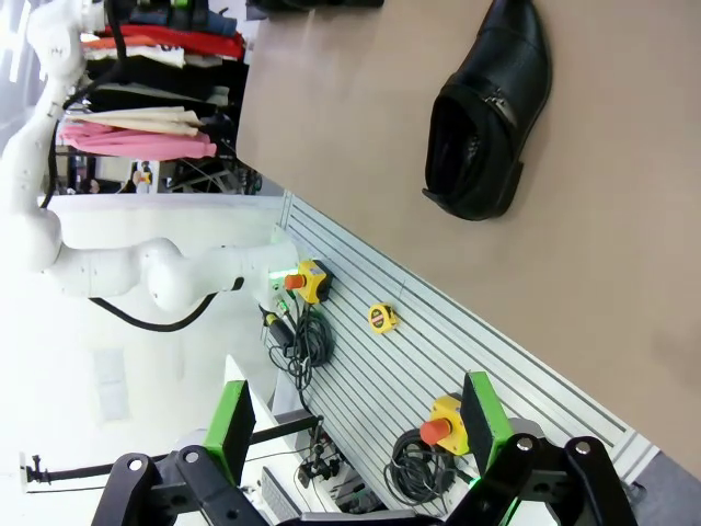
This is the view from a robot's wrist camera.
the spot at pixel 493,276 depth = 44 cm
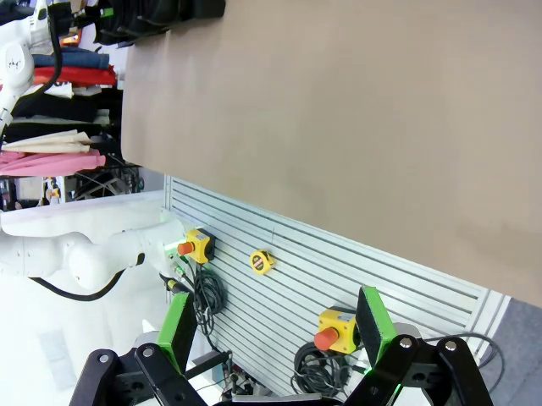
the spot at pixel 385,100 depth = 37 cm
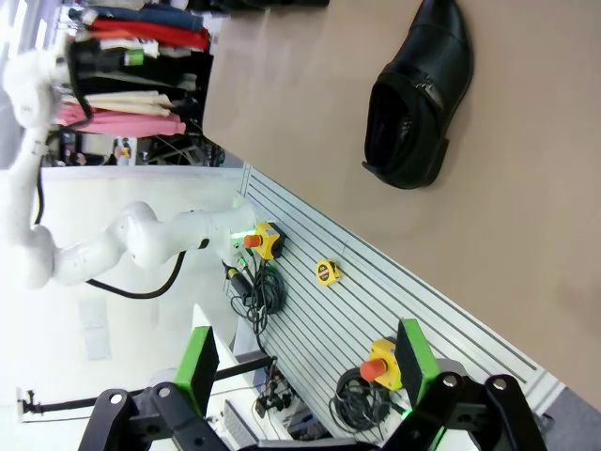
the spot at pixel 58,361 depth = 166 cm
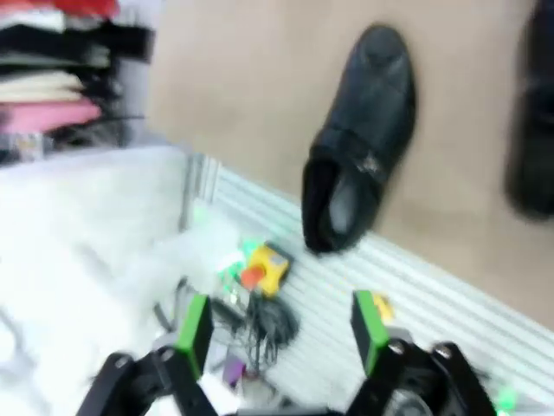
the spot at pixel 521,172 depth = 20 cm
